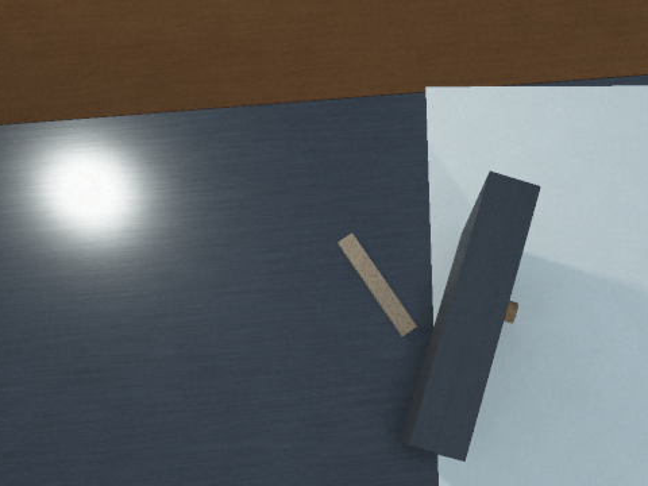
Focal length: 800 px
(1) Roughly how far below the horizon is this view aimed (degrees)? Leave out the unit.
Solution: 76
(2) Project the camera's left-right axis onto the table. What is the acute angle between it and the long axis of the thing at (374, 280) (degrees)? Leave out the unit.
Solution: 57
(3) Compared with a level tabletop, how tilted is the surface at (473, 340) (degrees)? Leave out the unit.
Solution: 0
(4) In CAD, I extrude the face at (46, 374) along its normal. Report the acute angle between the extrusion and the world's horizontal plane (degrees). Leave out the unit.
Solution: 90
